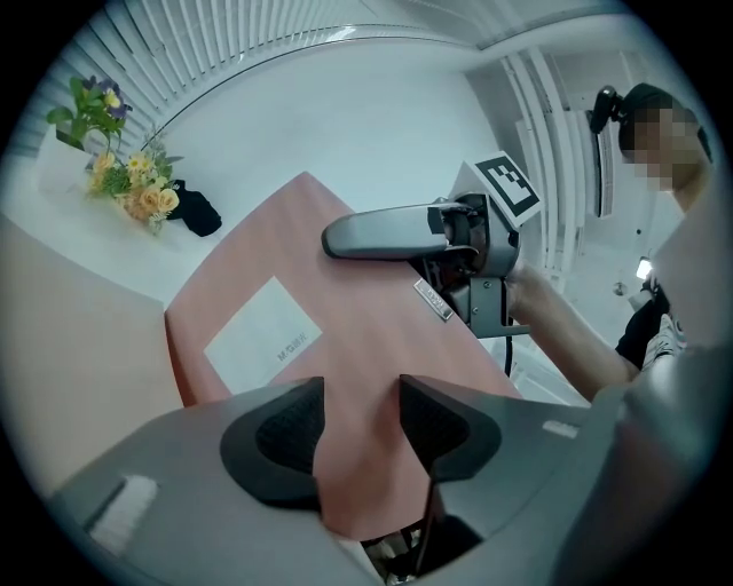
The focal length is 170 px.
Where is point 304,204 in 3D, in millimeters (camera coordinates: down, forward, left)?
(-74, 133, 55)

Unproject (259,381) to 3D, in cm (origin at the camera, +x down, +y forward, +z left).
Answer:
(7.2, 11.5, 8.6)

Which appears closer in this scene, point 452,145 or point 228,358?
point 228,358

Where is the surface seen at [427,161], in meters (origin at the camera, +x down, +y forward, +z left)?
(-0.672, 0.747, -0.309)

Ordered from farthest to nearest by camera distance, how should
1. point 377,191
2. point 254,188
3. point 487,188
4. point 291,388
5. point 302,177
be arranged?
1. point 377,191
2. point 254,188
3. point 302,177
4. point 487,188
5. point 291,388

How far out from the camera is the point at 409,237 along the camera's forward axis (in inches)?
4.49

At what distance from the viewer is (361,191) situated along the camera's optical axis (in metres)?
0.659

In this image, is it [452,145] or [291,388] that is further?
[452,145]

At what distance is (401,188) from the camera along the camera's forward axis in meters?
0.732

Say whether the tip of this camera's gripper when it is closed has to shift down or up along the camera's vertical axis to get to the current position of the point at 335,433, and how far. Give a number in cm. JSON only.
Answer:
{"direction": "down", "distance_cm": 5.9}

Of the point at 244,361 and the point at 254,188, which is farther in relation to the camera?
the point at 254,188

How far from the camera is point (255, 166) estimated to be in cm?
45.7

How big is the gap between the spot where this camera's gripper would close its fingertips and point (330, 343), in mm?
40

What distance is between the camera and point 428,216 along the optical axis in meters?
0.114

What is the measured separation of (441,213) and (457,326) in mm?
87

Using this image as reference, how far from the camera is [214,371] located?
114 mm

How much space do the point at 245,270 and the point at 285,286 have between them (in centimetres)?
4.1

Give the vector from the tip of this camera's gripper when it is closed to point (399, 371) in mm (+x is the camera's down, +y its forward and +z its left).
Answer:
(6, 10, -15)

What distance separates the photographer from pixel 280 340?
0.119 metres

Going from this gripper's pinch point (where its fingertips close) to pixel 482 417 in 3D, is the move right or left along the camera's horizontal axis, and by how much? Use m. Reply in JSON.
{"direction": "right", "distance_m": 0.025}

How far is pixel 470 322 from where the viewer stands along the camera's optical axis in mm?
130

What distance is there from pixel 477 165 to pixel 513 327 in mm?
148

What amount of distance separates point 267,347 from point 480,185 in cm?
21.4

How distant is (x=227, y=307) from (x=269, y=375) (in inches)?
2.64

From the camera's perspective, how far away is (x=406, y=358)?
4.78 inches

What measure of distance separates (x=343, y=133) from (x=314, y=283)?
747 millimetres

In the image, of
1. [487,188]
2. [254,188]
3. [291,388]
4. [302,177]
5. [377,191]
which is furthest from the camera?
[377,191]
